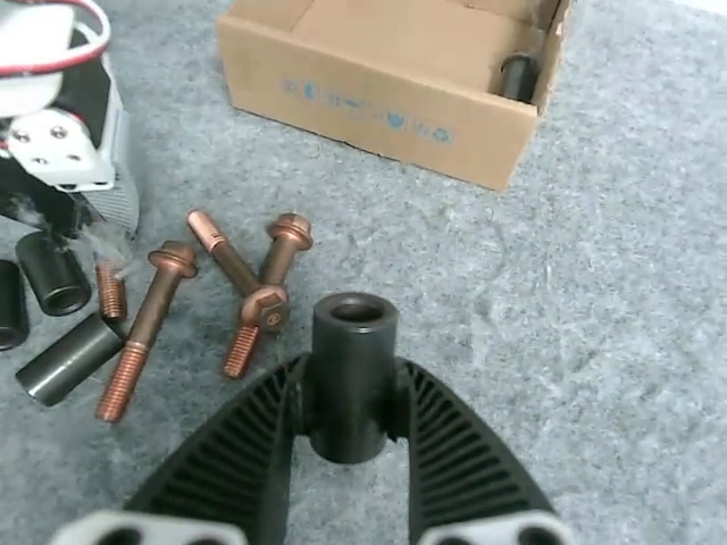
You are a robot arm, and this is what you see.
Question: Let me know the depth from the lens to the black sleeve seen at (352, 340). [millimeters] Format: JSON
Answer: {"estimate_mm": 111}

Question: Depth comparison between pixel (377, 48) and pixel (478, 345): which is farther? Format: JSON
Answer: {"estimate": "pixel (377, 48)"}

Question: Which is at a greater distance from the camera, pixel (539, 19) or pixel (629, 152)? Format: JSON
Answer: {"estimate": "pixel (539, 19)"}

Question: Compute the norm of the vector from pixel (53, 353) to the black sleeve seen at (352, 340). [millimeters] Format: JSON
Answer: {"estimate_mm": 137}

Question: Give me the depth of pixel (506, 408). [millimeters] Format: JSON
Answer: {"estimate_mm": 200}

